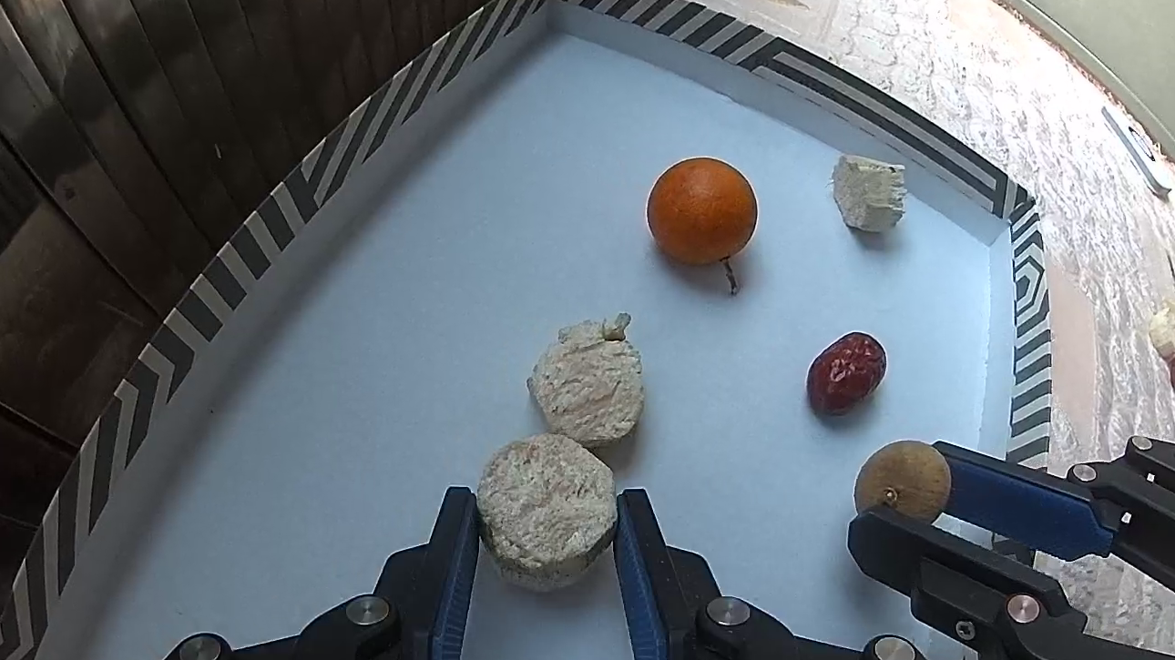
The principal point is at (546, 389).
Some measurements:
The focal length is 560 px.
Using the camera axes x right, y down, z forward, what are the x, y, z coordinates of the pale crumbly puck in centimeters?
[0.1, 3.0, 11.2]
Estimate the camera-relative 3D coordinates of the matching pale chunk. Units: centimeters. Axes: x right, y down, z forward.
[1.1, 0.4, 13.4]
